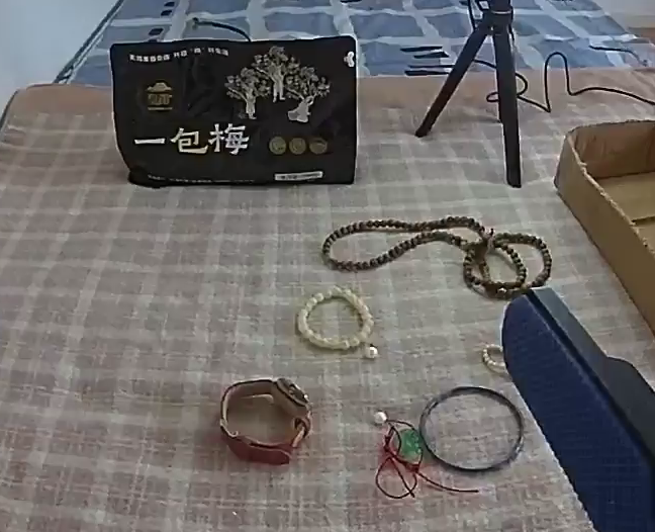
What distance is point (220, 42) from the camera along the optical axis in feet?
1.771

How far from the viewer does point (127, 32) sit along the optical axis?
1011 mm

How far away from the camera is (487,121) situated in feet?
2.380

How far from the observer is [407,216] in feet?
1.917

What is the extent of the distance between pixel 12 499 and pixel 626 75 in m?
0.906

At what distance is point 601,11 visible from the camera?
110.8 cm

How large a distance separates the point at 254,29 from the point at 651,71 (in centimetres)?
66.4

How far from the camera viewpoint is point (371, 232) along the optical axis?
1.857ft

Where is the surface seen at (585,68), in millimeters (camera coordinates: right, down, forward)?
(392, -269, 837)

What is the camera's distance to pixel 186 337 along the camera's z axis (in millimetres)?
465

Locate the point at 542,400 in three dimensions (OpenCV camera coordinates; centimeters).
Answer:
(3.8, 2.5, 10.4)

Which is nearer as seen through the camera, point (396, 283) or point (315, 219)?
point (396, 283)

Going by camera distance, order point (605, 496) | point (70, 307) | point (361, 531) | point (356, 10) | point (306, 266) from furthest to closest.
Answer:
point (356, 10) → point (306, 266) → point (70, 307) → point (361, 531) → point (605, 496)

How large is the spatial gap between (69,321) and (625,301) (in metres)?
0.454

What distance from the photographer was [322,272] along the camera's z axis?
528mm

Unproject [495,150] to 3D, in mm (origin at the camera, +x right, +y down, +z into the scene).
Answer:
(192, -123, 679)

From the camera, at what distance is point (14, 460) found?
36.9 cm

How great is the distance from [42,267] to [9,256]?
41 mm

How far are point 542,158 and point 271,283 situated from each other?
1.139 ft

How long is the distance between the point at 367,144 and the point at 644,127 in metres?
0.310

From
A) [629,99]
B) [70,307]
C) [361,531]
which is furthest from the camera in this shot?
[629,99]

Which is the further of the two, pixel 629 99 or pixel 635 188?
pixel 629 99

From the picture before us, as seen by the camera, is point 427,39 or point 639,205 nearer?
point 639,205
